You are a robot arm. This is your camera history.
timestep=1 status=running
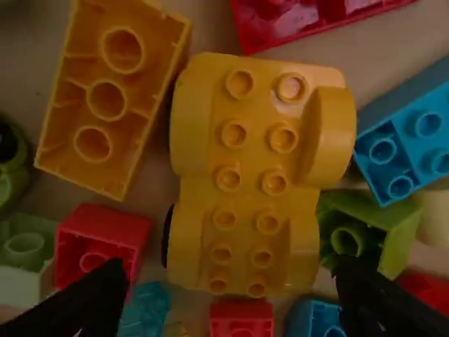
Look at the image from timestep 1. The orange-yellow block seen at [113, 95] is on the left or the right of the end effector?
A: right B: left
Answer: B
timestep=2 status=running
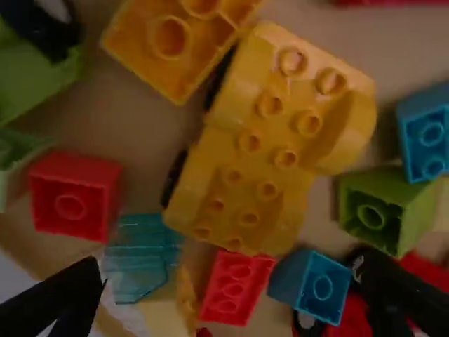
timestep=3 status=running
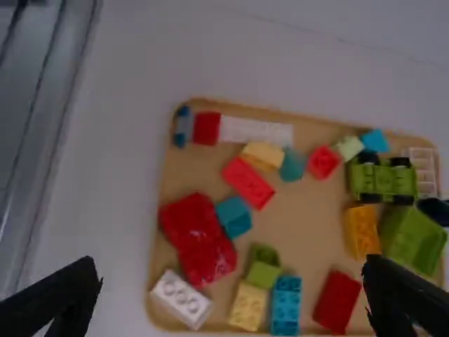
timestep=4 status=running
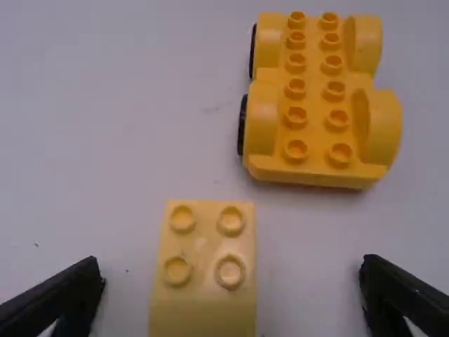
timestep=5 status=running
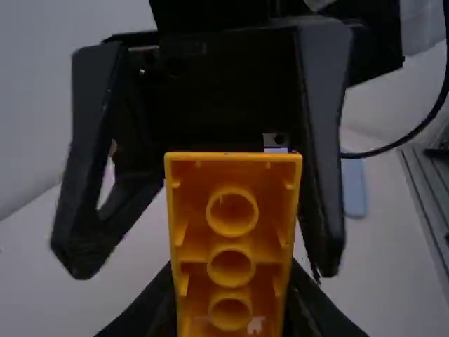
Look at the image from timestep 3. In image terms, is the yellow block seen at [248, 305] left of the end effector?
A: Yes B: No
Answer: B
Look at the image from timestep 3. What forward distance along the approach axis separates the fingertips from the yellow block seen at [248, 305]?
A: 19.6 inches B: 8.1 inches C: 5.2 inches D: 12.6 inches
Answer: C
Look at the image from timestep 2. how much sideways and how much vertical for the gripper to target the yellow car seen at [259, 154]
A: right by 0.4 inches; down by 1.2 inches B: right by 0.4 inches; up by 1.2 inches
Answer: B
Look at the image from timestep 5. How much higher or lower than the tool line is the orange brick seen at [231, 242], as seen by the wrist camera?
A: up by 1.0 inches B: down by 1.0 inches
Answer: A
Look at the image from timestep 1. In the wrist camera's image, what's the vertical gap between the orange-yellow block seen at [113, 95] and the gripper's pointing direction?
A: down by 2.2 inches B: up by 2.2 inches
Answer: B
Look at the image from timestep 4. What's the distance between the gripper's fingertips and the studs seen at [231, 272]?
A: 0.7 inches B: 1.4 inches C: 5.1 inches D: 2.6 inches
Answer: A
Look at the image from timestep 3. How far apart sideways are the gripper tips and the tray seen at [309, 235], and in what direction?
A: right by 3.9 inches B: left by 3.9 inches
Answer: A
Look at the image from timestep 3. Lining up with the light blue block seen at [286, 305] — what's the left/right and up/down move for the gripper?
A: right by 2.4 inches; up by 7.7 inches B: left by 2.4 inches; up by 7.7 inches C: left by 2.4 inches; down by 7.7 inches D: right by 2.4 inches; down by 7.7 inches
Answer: D
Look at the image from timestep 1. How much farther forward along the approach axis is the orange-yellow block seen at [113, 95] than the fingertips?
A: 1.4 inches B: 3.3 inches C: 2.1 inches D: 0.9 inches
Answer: D
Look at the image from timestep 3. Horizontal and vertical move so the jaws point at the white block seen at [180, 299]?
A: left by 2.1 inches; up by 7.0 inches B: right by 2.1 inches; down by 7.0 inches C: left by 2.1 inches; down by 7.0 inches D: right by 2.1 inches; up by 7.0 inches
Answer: C
